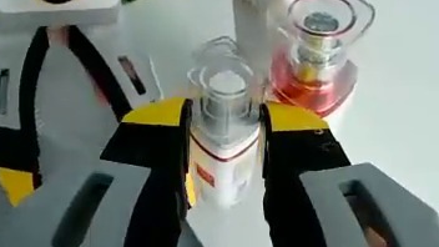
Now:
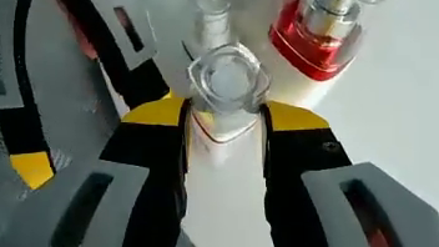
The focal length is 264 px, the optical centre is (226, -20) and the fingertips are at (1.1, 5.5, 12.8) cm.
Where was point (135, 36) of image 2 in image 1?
[138, 82]
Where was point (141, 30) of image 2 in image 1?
[144, 77]
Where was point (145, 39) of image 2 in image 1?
[147, 84]
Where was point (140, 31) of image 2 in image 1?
[143, 78]
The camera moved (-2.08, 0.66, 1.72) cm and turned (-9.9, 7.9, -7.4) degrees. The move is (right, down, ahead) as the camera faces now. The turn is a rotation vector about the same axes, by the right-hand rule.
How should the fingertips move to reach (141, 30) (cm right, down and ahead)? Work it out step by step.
In image 1: (144, 77)
Lens distortion: too large to triangulate
Estimated depth ≈ 13.9 cm
Right of the camera ≈ -4.7 cm
Down from the camera ≈ 2.8 cm
From the fingertips = (right, down, depth) − fingertips = (-4.7, 2.8, 13.9) − (1.1, 5.5, 12.8) = (-5.8, -2.7, 1.1) cm
If I closed now, would that point be between the fingertips? no
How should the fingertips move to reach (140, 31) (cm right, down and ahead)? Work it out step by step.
In image 1: (143, 78)
Lens distortion: too large to triangulate
Estimated depth ≈ 13.8 cm
Right of the camera ≈ -4.7 cm
Down from the camera ≈ 2.8 cm
From the fingertips = (right, down, depth) − fingertips = (-4.7, 2.8, 13.8) − (1.1, 5.5, 12.8) = (-5.8, -2.7, 1.0) cm
If I closed now, would that point be between the fingertips? no
